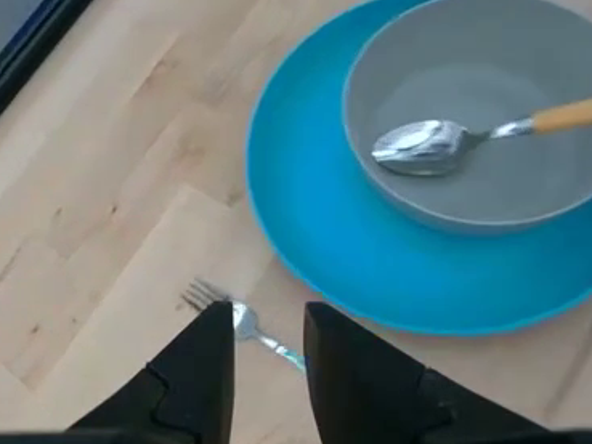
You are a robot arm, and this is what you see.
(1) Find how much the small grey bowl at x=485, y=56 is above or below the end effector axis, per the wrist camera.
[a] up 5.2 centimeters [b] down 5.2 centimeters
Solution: a
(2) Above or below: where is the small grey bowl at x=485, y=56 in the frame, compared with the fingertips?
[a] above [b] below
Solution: a
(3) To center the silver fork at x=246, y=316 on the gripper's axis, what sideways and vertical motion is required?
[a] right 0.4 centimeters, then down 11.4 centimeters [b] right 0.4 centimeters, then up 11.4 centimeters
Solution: a
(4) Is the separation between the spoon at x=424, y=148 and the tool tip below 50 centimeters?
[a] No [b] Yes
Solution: b
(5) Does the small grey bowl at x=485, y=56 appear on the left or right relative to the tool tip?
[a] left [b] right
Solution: b
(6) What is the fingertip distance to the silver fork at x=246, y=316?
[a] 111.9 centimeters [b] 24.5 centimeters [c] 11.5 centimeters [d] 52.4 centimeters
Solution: b
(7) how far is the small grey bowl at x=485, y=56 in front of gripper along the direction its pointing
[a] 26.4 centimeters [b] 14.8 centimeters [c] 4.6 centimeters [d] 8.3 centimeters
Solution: a
